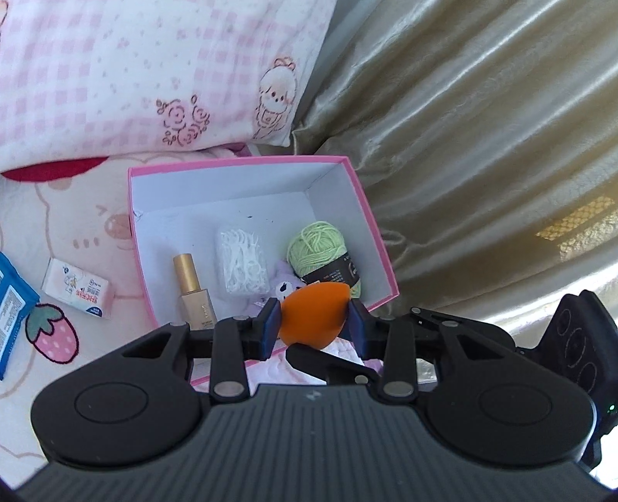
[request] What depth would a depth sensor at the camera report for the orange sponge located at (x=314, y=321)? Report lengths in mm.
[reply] 146 millimeters
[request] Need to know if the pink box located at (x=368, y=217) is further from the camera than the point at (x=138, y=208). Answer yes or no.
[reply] yes
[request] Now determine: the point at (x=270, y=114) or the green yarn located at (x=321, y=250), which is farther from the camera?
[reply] the point at (x=270, y=114)
